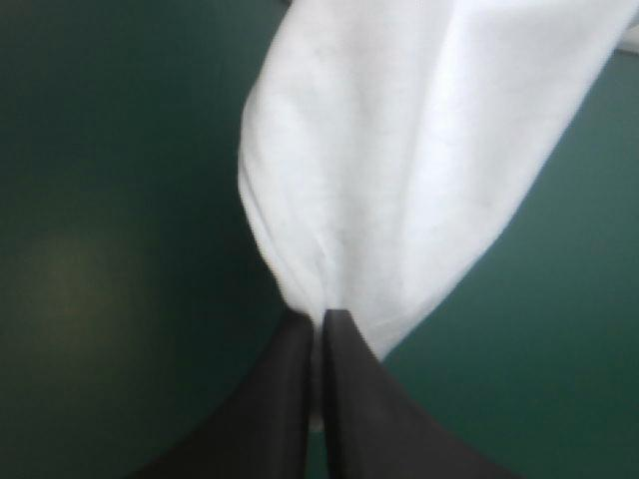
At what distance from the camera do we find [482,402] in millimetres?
194

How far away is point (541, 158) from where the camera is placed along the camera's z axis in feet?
0.612

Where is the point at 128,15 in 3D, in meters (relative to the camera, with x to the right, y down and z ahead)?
(-0.066, -0.070, 0.176)

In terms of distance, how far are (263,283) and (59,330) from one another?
2.96 inches

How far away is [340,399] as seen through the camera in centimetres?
7.9

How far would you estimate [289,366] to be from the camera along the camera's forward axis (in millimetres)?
89

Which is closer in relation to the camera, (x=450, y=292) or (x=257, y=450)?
(x=257, y=450)

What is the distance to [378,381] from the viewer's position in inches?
3.30

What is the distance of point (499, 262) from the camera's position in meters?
0.190

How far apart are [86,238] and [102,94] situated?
0.052 metres

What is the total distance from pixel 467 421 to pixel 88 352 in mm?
146

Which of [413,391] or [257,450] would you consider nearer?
[257,450]

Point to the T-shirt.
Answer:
[399, 170]

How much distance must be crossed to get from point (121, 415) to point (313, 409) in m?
0.106

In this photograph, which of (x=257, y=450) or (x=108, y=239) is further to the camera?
(x=108, y=239)

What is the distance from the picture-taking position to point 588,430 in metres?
0.193

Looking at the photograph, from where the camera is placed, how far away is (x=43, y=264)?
17.9cm

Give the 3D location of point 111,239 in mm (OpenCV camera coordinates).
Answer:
(-74, 9, 180)
